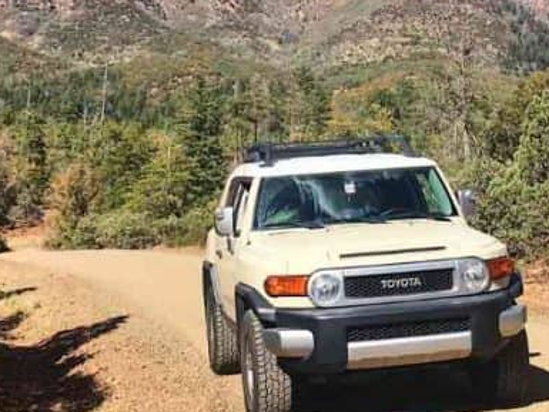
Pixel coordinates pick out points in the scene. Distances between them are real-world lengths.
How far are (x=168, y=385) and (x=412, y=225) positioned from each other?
11.8 feet

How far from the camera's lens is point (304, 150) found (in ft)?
29.5

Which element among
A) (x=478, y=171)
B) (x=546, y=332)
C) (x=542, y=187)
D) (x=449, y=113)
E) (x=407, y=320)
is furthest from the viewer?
(x=449, y=113)

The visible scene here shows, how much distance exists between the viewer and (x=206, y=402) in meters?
8.71

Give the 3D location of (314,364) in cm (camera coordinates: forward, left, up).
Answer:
(666, -30, -111)

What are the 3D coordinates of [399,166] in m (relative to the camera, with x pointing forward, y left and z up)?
(8.02, -1.11, 0.35)

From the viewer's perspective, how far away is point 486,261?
6847mm

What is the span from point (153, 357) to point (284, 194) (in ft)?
14.1

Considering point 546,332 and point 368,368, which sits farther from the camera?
point 546,332

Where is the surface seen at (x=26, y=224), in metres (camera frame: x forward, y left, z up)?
(82.23, 21.30, -1.40)

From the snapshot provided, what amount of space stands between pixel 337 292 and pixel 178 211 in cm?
5431

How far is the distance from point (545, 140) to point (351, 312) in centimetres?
2270

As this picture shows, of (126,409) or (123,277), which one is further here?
(123,277)

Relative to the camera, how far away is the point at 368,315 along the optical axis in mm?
6589

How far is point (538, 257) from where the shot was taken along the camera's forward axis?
19.5m

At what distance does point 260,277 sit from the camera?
7029mm

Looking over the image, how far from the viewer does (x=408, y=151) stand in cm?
886

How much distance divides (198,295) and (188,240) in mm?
25952

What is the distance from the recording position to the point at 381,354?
21.7ft

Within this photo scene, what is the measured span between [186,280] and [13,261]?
13.9 m

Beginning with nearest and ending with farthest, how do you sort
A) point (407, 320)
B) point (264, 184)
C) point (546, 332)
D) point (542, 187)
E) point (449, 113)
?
point (407, 320), point (264, 184), point (546, 332), point (542, 187), point (449, 113)

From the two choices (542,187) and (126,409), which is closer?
(126,409)

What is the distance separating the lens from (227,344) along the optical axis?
958 cm
